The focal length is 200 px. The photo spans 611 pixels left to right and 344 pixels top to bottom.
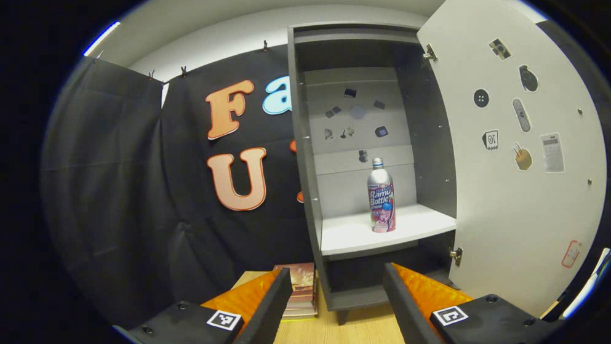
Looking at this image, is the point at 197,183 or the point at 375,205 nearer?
the point at 375,205

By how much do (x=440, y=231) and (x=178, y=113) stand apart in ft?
4.35

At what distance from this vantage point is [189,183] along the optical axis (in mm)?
931

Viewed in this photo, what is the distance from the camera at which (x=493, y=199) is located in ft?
0.77

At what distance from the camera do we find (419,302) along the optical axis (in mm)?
72

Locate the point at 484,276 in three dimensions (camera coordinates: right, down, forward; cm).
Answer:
(36.5, 24.8, 22.2)

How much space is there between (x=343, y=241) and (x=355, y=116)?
48.9 cm

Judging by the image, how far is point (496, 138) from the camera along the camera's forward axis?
217 millimetres

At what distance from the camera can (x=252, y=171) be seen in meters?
0.89

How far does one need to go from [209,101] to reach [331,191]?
84.9 cm

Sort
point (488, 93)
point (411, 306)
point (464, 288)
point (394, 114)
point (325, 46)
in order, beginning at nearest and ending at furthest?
point (411, 306), point (488, 93), point (464, 288), point (325, 46), point (394, 114)

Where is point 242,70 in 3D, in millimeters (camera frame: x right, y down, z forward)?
(-377, -645, 935)

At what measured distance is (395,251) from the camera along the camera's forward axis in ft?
1.97

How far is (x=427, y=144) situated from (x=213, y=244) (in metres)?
1.14

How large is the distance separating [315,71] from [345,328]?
1.01m

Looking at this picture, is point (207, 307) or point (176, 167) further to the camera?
point (176, 167)

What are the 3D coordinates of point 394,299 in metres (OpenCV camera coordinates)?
(0.055, 0.095, 0.093)

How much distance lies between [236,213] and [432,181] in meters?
0.85

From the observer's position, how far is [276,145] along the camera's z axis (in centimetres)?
87.7

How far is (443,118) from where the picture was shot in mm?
399

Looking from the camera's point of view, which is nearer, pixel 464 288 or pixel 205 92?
pixel 464 288

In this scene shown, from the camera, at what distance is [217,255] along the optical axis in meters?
0.95

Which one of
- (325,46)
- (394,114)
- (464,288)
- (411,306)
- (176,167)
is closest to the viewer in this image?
(411,306)
